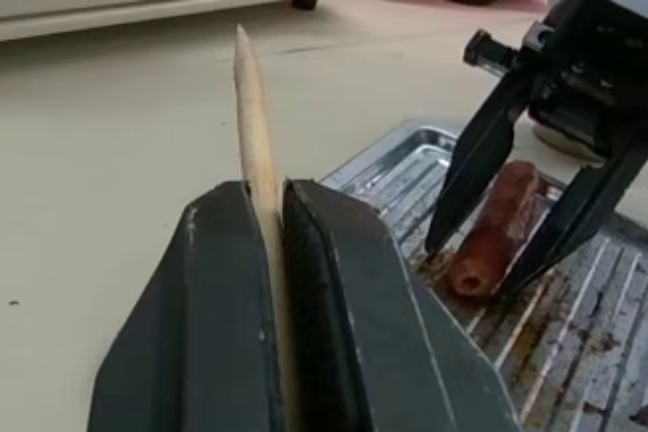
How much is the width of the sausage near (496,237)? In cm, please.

1.7

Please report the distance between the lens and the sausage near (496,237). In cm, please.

27.0

